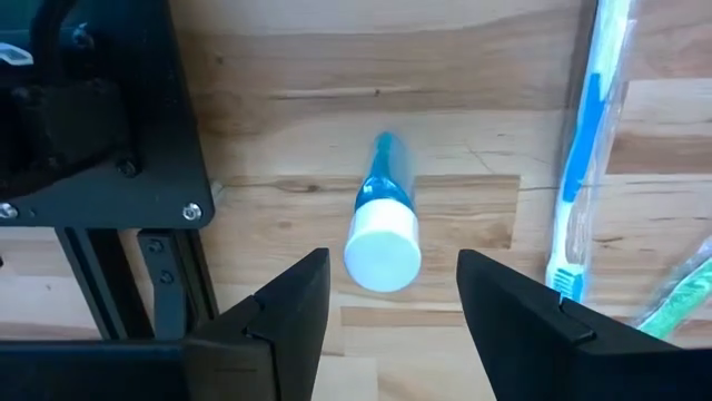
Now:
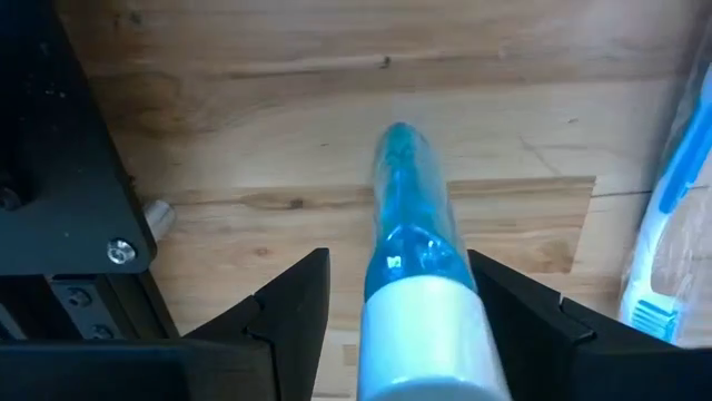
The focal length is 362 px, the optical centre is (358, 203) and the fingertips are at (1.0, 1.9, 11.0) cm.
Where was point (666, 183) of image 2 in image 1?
[564, 179]
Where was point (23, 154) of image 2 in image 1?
[142, 140]
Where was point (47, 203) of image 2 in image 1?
[150, 174]
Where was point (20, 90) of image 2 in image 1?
[150, 99]
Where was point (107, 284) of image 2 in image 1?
[174, 240]
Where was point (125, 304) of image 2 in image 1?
[183, 257]
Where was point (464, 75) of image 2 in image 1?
[429, 102]
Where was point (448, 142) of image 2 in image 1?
[418, 147]
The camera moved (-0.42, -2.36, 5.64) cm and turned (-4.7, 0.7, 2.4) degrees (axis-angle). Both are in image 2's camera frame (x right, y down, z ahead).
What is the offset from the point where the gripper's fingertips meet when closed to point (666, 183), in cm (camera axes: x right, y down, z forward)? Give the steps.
Match in image 1: (564, 179)
Lens distortion: small
Without the rotation = (564, 179) rotated by (4.7, -0.7, -2.4) degrees = (558, 141)
Shift in x = 558 - 666 = -108 px
Pixels from centre = 558 - 358 = 200 px
Depth = (focal length · move right - pixels from centre · move ahead) / shift = (362 · (-0.42) - 200 · 5.64) / (-108) = (-152.04 - 1128) / (-108) = -1280.04 / (-108) = 11.9 cm
Right of the camera ≈ 10.3 cm
Down from the camera ≈ -0.7 cm
Offset = (right, down, depth) - fingertips = (10.3, -0.7, 11.9) - (1.0, 1.9, 11.0) = (9.3, -2.6, 0.9) cm
Between the fingers? no
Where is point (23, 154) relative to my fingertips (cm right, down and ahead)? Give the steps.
Match in image 1: (142, 140)
Lens distortion: small
Without the rotation = (142, 140) rotated by (4.7, -0.7, -2.4) degrees = (129, 118)
Shift in x = 129 - 23 = 106 px
Pixels from centre = 129 - 358 = -229 px
Depth = (focal length · move right - pixels from centre · move ahead) / shift = (362 · (-0.42) - (-229) · 5.64) / 106 = (-152.04 - (-1291.56)) / 106 = 1139.52 / 106 = 10.8 cm
Right of the camera = (x - centre x) · depth / focal length = (23 - 358) · 10.8 / 362 = -10.0 cm
Down from the camera = (y - centre y) · depth / focal length = (154 - 203) · 10.8 / 362 = -1.5 cm
Offset = (right, down, depth) - fingertips = (-10.0, -1.5, 10.8) - (1.0, 1.9, 11.0) = (-11.0, -3.4, -0.2) cm
Between the fingers? no
